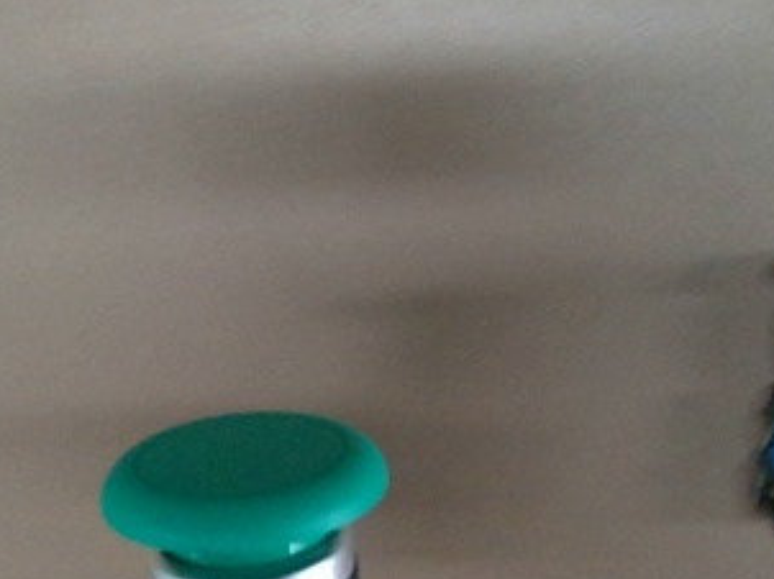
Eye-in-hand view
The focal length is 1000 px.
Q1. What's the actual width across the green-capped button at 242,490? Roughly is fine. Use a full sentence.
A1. The estimated width of the green-capped button at 242,490 is 4 cm.

